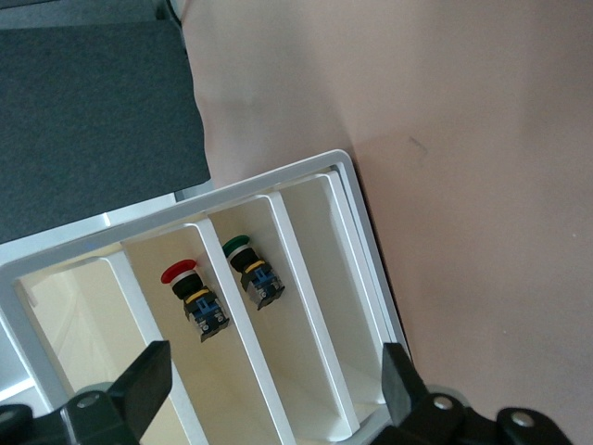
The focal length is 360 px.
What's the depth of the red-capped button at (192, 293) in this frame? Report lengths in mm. 350 millimetres.
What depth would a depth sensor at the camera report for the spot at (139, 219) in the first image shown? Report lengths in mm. 251 millimetres.
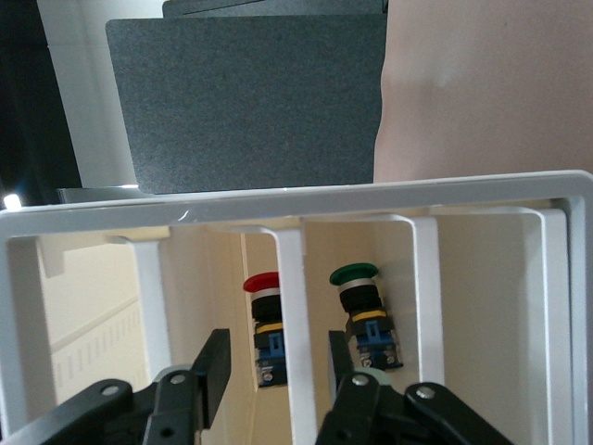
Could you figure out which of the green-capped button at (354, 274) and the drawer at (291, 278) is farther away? The green-capped button.
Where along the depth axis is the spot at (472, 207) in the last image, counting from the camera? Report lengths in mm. 187 millimetres.
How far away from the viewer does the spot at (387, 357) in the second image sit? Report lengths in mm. 241 millimetres.
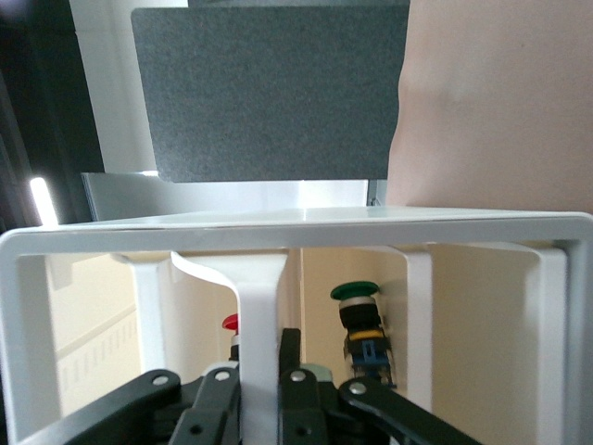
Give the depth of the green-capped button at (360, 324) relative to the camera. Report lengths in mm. 262 millimetres.
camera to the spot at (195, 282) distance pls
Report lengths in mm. 209 millimetres.
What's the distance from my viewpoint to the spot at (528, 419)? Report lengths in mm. 200 millimetres.
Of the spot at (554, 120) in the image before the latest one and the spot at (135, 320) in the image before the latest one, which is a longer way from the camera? The spot at (135, 320) in the image before the latest one.
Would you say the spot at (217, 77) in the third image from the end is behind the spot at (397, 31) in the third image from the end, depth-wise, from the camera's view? Yes.
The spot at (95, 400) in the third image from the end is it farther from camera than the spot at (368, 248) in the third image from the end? No.
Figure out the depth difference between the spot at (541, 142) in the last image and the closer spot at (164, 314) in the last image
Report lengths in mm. 45 millimetres.
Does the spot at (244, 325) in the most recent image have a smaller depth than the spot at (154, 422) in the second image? No.
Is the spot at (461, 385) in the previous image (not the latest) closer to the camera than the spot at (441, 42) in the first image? No.
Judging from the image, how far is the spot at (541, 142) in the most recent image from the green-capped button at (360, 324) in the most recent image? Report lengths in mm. 168 millimetres.
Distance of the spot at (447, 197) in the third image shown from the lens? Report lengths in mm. 365 millimetres.
